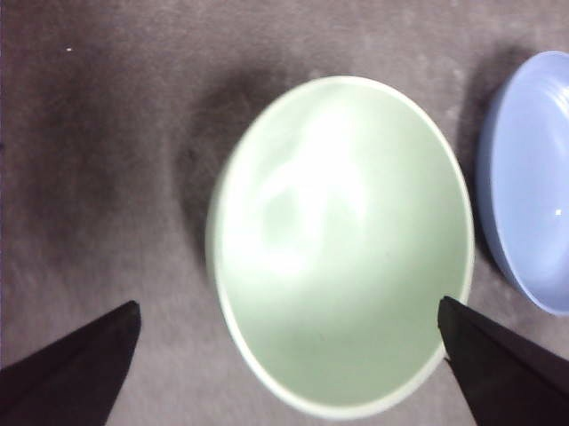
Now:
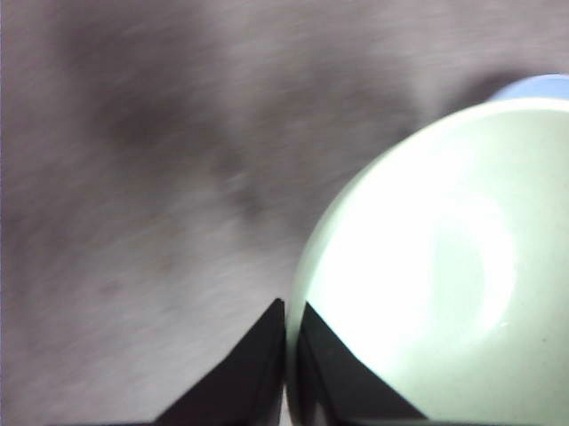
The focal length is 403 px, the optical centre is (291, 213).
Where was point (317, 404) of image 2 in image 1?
on the gripper
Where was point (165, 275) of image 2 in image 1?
hidden
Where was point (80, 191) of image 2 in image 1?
[166, 46]
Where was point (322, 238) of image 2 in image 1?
moved
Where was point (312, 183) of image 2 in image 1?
hidden
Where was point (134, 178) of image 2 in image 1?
[221, 49]
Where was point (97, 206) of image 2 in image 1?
[182, 68]
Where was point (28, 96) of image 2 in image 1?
out of view
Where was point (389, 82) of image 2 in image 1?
[445, 27]
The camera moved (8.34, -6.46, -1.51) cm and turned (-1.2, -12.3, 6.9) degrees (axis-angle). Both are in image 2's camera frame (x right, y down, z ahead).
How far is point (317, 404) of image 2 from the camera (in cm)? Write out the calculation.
Match in image 1: it moves with the camera, so can't triangulate
Depth ≈ 8.0 cm
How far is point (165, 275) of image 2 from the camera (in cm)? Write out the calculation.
Match in image 1: hidden, so can't triangulate
Depth ≈ 22.0 cm
